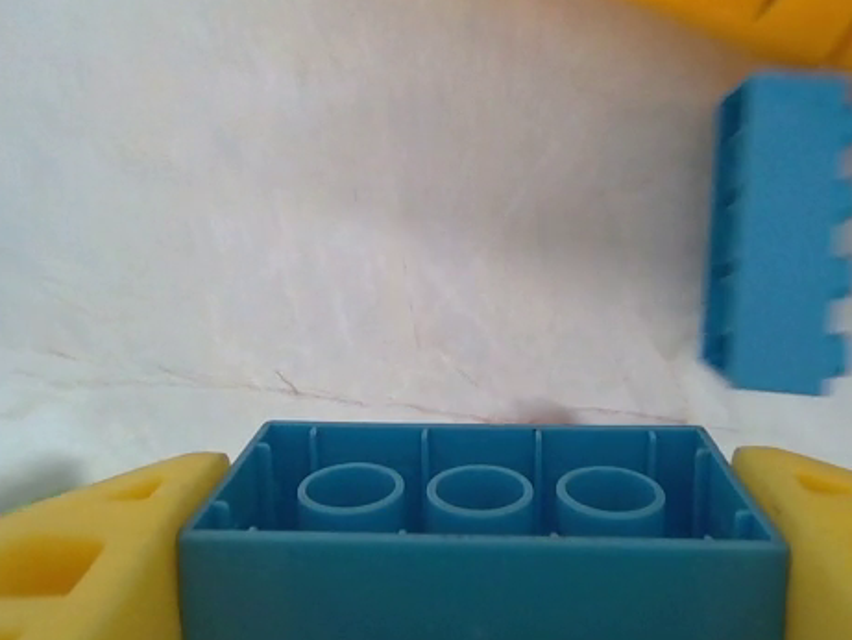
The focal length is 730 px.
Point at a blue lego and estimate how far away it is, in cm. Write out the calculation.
Pixel: (784, 193)
Opposite edges: (772, 391), (797, 74)
Apparent span = √((797 - 772)² + (391 - 74)²) = 318 px
Actual span ≈ 6.4 cm
Depth = focal length · actual span / apparent span = 730 · 6.4 / 318 = 14.7 cm
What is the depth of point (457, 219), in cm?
18.5
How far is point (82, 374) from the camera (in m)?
0.196
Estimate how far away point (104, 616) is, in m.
0.059
